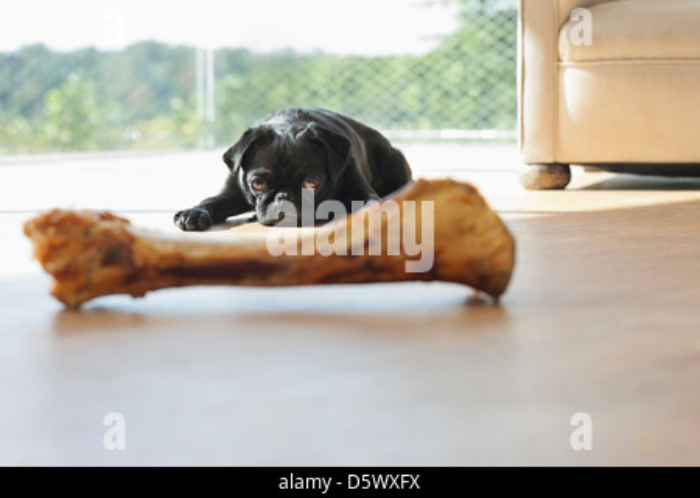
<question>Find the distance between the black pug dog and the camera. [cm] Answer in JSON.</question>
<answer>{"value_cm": 207}</answer>
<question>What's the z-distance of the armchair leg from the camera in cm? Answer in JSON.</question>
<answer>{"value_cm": 259}</answer>
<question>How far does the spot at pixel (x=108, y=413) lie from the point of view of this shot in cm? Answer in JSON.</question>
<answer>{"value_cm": 118}</answer>
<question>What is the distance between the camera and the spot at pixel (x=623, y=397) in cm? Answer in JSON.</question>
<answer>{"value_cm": 120}</answer>
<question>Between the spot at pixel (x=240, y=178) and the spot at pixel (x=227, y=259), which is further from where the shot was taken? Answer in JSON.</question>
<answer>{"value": "spot at pixel (x=240, y=178)"}</answer>
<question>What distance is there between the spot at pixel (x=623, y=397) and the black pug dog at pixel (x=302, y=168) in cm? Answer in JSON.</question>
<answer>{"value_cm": 94}</answer>
